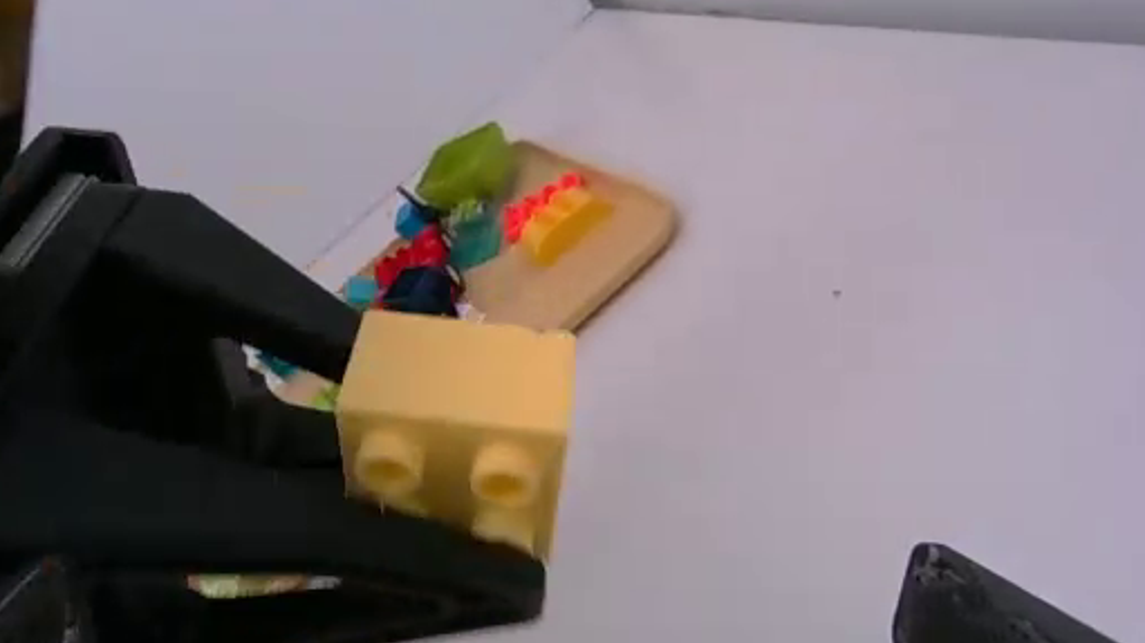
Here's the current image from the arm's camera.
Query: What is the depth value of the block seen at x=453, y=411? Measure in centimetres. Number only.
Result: 12.0
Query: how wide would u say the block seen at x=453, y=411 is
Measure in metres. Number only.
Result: 0.031
